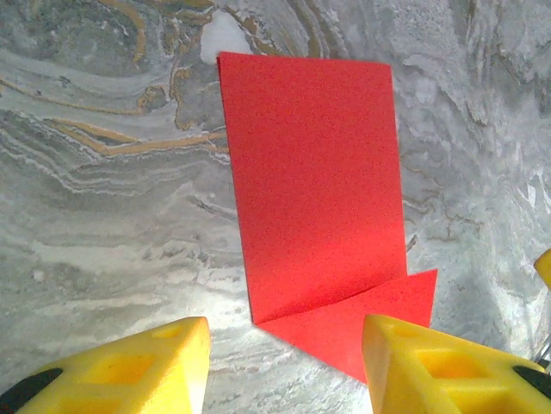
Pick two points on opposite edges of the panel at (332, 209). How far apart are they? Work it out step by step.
Actual span ≈ 15.6 cm
Endpoints: (312, 59), (355, 378)
Apparent span = √((355 − 312)² + (378 − 59)²) = 322 px
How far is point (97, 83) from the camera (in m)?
0.091
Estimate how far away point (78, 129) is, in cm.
8.9
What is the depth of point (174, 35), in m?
0.102
